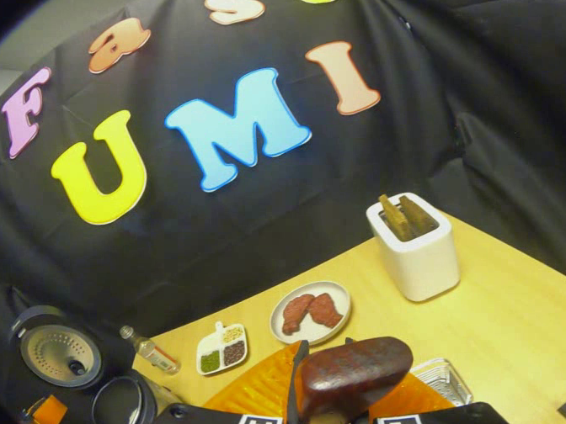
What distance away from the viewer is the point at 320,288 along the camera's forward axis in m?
0.64

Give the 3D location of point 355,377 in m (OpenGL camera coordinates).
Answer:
(0.017, -0.049, -0.057)

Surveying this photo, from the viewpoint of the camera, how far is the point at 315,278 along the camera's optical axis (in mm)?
728

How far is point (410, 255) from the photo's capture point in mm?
410

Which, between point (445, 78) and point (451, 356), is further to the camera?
point (445, 78)

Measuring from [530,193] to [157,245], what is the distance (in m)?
1.22

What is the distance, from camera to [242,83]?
2.432 ft

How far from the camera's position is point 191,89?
2.350 feet

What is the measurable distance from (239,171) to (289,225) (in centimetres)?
24.0

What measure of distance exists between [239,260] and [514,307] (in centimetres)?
74.0

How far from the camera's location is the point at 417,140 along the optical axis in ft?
2.74

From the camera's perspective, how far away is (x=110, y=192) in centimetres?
70.8

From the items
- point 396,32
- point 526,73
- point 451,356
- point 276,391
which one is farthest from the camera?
point 396,32

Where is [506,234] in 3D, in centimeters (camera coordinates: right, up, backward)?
(80.4, -7.8, -74.0)

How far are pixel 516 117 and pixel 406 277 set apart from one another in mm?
714

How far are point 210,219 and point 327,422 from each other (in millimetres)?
766

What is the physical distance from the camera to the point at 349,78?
79.2cm

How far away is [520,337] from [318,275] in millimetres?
548

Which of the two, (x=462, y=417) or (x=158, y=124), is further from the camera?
(x=158, y=124)

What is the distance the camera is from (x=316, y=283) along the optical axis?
649mm

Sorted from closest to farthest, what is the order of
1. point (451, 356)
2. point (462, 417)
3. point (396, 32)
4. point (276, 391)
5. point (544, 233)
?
1. point (462, 417)
2. point (276, 391)
3. point (451, 356)
4. point (544, 233)
5. point (396, 32)

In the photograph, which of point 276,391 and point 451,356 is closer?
point 276,391

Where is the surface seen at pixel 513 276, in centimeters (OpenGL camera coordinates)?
(43.8, -13.6, -37.0)
